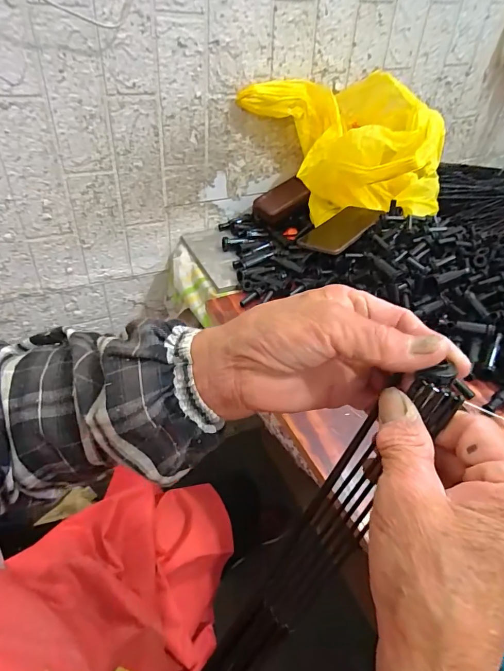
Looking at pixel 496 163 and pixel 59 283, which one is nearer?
pixel 59 283

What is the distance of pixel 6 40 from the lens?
19.56 inches

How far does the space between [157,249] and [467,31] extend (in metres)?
0.729

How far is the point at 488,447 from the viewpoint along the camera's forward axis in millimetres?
172

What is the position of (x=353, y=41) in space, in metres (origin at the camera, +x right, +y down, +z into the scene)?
(0.172, -0.501, 0.672)

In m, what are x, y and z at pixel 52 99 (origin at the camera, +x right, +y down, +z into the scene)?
(-0.279, -0.331, 0.554)

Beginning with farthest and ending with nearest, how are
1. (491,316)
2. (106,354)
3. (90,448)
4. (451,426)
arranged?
(491,316) > (90,448) > (106,354) > (451,426)

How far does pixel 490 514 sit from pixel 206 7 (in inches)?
27.32

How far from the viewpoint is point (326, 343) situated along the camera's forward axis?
201 millimetres

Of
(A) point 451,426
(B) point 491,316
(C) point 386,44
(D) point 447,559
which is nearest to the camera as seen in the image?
(D) point 447,559

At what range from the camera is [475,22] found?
756mm

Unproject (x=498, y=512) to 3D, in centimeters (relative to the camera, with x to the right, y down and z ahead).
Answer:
(9.3, 6.7, 15.0)

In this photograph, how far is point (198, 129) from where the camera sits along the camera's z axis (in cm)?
66.2

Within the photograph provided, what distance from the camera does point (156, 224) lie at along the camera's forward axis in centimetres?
73.3

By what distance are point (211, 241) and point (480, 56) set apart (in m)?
0.676

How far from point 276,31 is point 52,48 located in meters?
0.329

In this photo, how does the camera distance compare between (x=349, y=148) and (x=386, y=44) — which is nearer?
(x=349, y=148)

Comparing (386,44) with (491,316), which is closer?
(491,316)

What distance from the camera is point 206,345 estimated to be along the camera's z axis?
234mm

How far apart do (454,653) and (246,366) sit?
14.5 cm

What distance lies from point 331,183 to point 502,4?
1.640 feet

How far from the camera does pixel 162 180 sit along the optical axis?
684mm

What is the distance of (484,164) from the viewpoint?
1.040 metres
